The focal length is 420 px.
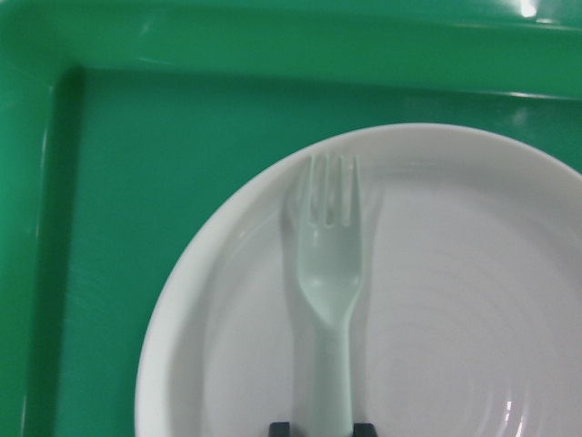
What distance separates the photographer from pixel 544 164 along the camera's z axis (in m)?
0.143

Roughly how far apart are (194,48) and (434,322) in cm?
13.3

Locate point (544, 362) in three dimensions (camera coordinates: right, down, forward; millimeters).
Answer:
(93, 52, 154)

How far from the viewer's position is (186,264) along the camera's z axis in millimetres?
147

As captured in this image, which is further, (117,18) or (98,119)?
(98,119)

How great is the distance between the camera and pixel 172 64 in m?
0.161

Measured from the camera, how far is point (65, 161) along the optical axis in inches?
6.40

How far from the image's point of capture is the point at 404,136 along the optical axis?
14.5 cm

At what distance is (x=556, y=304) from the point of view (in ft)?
0.508

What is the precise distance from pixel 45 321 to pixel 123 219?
4.8cm

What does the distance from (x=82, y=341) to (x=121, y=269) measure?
3.1 cm

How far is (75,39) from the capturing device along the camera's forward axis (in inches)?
5.95

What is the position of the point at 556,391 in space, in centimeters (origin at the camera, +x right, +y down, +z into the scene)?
(9.7, 6.2, 15.3)

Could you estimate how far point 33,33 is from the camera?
0.145 metres

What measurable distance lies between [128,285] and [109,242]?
18 millimetres

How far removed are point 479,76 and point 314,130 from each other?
0.065 m

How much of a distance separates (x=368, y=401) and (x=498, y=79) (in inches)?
5.07

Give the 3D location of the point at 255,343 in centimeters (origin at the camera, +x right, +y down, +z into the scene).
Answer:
(-1.3, 4.5, 15.5)

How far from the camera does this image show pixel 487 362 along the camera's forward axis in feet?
0.506
